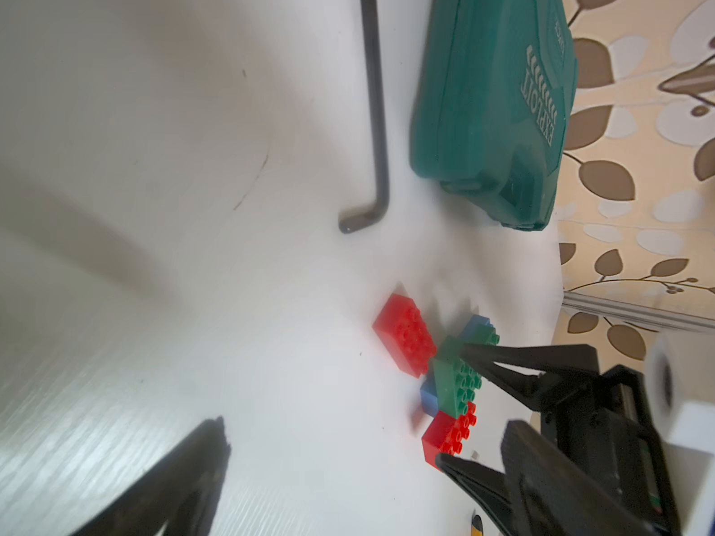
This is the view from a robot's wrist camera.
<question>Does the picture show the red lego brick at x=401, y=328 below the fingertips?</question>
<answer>no</answer>
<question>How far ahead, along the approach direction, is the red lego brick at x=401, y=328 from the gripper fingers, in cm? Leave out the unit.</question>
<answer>11.4</answer>
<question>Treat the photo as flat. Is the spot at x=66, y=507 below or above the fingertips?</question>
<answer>below</answer>
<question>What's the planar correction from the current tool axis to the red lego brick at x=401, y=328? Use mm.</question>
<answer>26 to the right; 50 down</answer>
